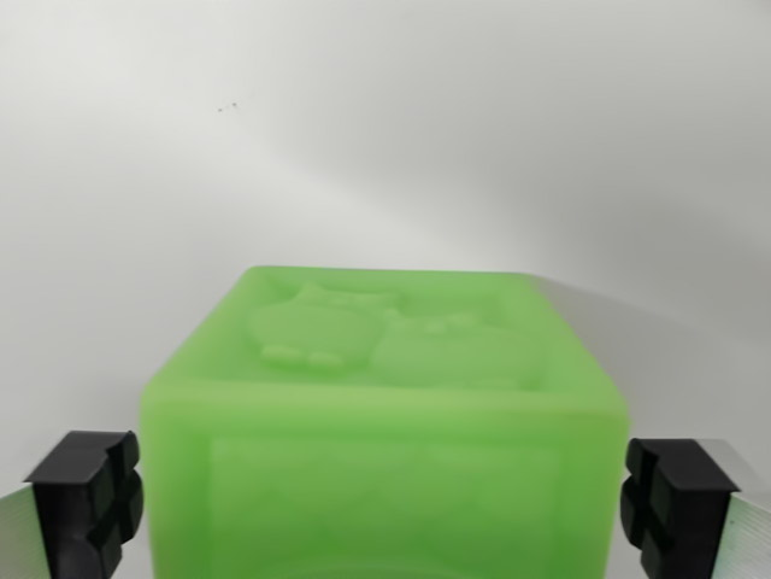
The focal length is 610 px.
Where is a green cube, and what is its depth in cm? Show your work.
Pixel: (352, 425)
Opposite edges: (142, 423), (627, 423)
Apparent size = 627 − 142 = 485 px
Physical size ≈ 5.3 cm
Depth = focal length × physical size / apparent size = 610 × 5.3 / 485 = 6.7 cm
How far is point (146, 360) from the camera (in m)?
0.121
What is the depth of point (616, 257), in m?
0.115
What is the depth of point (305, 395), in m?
0.069
